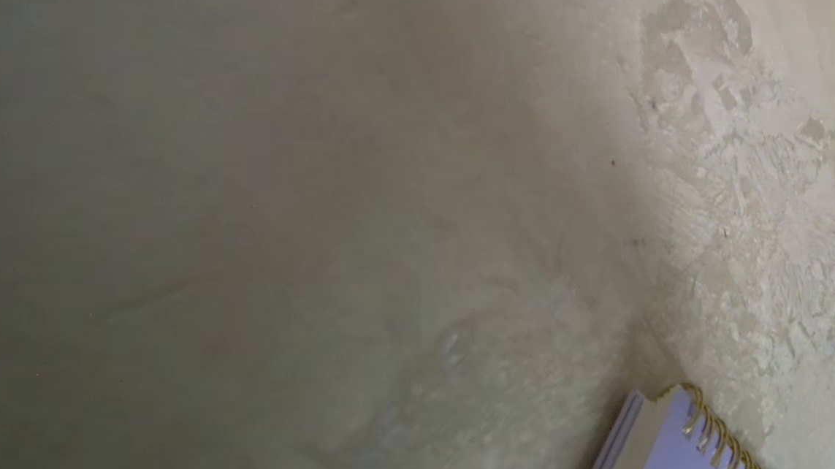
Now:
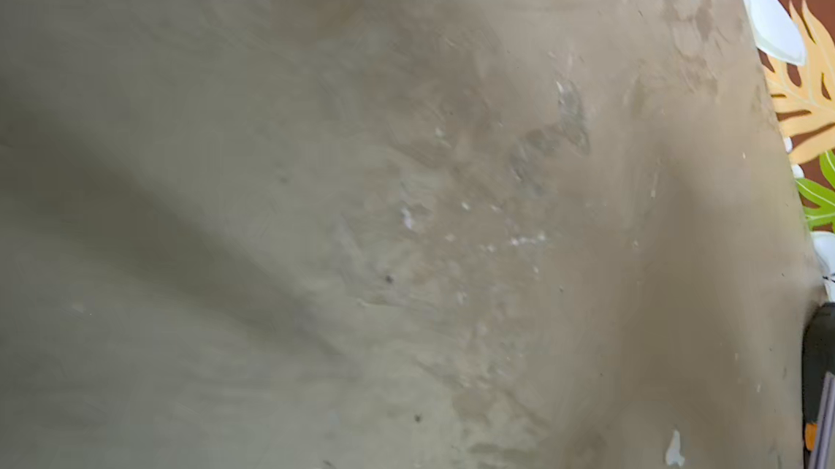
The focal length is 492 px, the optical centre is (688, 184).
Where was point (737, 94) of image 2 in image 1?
out of view
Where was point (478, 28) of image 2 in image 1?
out of view
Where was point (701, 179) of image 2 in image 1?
out of view
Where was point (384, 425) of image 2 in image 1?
out of view
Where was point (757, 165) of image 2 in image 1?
out of view
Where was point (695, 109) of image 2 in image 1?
out of view
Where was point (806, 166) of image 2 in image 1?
out of view
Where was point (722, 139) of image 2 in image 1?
out of view
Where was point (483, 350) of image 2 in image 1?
out of view
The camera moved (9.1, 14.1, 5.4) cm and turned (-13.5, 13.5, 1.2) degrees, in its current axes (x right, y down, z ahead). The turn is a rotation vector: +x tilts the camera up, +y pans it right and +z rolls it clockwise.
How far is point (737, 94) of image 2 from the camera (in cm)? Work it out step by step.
Match in image 1: out of view, so can't triangulate
Depth by eye ≈ 42.8 cm
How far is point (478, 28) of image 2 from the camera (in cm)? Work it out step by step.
Match in image 1: out of view, so can't triangulate
Depth by eye ≈ 19.2 cm
